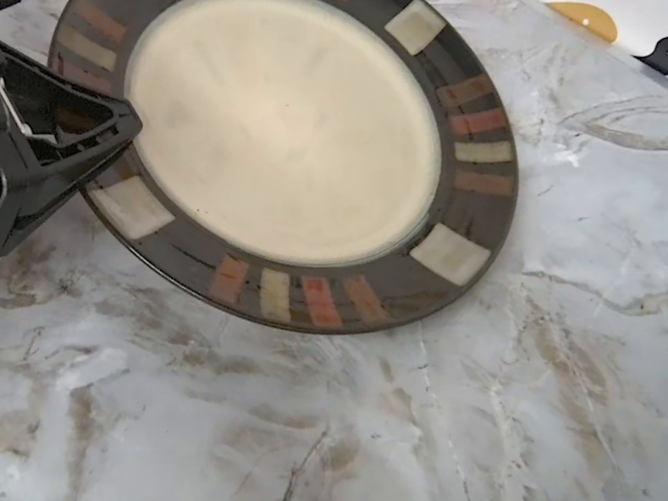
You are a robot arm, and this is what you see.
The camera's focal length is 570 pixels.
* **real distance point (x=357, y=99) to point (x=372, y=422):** 161 millimetres.
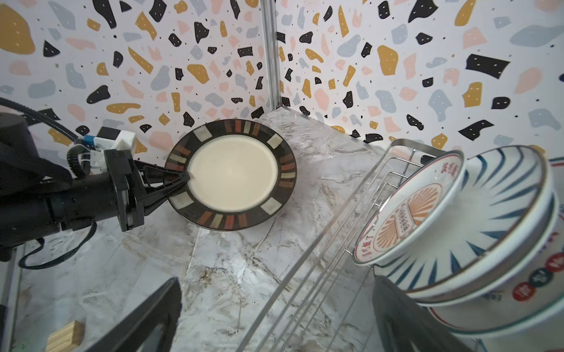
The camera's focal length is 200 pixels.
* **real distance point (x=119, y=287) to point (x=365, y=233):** 411 millimetres.
